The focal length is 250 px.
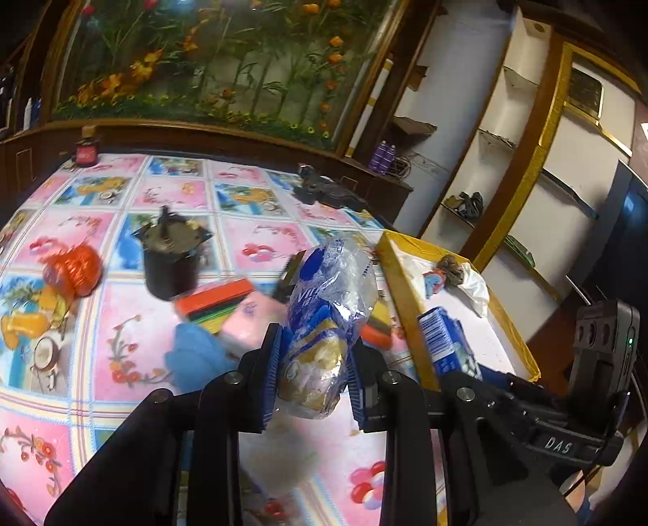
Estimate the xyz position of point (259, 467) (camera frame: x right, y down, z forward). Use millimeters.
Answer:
(-41, 136, 121)

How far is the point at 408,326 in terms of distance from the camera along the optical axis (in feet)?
0.97

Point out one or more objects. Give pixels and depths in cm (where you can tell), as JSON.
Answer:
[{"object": "blue cloth", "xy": [194, 356], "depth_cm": 13.0}, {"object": "crumpled clear-and-blue plastic wrapper", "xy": [328, 307]}, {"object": "pink sponge", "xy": [247, 324], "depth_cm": 16.4}, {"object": "dark pot", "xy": [172, 259], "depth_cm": 17.7}, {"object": "orange mesh scrubber", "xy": [75, 269]}]

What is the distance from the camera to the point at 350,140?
140.6 centimetres

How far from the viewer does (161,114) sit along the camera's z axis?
34.50 inches

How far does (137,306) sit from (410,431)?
227 millimetres

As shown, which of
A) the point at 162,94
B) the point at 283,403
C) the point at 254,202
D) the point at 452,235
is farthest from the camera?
the point at 452,235

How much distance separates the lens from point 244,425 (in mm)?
62

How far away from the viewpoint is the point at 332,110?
51.45 inches

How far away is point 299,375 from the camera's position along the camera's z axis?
0.09 metres

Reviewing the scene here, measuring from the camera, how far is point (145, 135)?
0.82m

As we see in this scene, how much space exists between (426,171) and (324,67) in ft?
3.14

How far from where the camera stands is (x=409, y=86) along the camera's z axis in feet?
4.78

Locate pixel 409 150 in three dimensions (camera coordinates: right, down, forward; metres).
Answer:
(0.636, -0.819, 1.630)

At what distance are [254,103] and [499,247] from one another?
4.969 feet

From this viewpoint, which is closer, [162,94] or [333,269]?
[333,269]

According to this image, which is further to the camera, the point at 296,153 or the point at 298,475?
the point at 296,153

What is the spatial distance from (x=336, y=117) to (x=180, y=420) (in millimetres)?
1589
